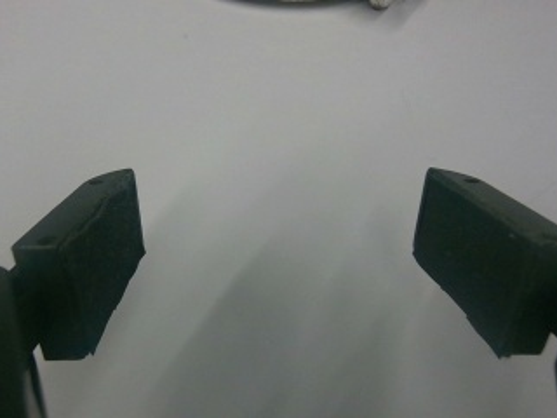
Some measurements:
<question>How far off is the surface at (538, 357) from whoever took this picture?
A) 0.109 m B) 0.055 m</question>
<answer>A)</answer>
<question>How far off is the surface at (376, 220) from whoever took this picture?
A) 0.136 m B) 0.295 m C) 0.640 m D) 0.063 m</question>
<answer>A)</answer>
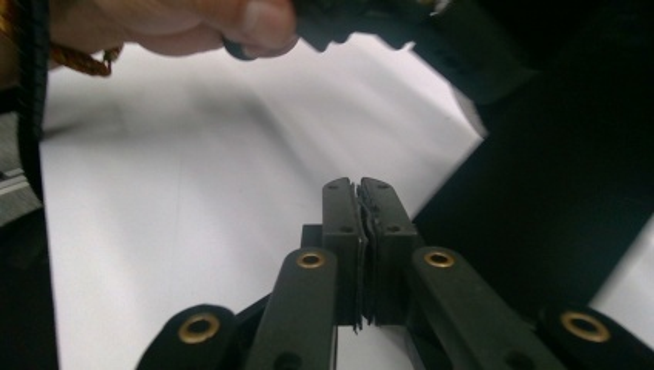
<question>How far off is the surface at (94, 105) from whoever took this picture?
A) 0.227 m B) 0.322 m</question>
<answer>A)</answer>
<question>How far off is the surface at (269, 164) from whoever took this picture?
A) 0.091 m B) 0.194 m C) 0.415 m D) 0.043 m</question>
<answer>B)</answer>
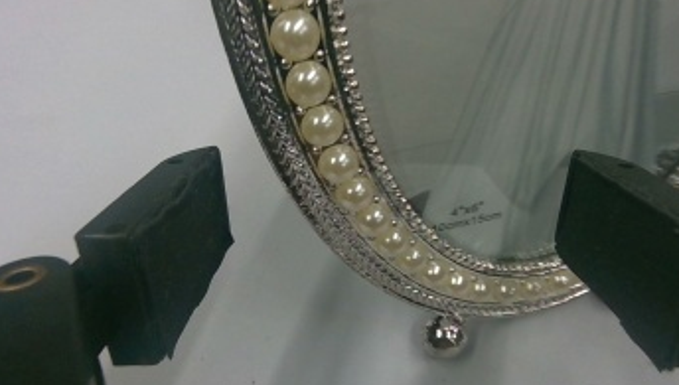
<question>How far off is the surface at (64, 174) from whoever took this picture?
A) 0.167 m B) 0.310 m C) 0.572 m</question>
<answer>A)</answer>
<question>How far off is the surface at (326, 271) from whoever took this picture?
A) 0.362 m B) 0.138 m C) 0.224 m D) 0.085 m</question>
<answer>B)</answer>
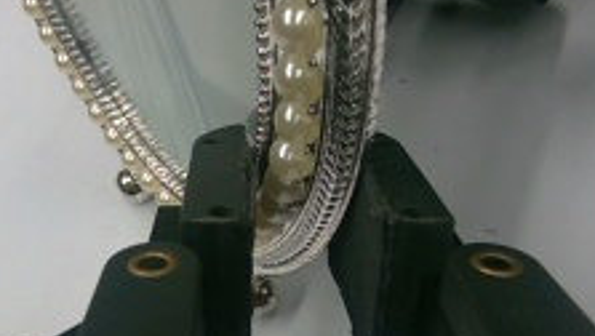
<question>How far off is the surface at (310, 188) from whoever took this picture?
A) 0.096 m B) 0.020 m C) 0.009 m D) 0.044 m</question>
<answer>A)</answer>
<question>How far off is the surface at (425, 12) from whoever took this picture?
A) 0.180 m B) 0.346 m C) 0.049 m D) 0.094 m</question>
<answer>A)</answer>
